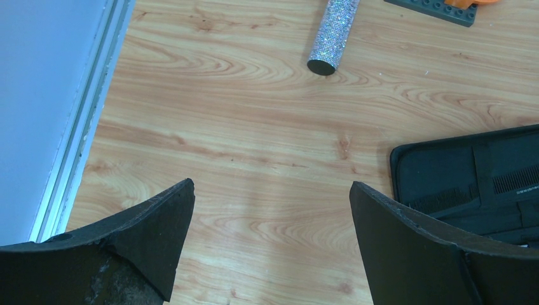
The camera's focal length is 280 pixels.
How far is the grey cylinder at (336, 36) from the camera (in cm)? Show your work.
Actual size ≈ 3.8 cm
Endpoints: (318, 30), (347, 40)
Apparent size = √((347 − 318)² + (40 − 30)²) = 31 px
Depth = focal length × actual size / apparent size = 280 × 3.8 / 31 = 34.3 cm
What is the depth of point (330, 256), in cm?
32.7
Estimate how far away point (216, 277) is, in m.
0.32
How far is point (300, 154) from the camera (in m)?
0.35
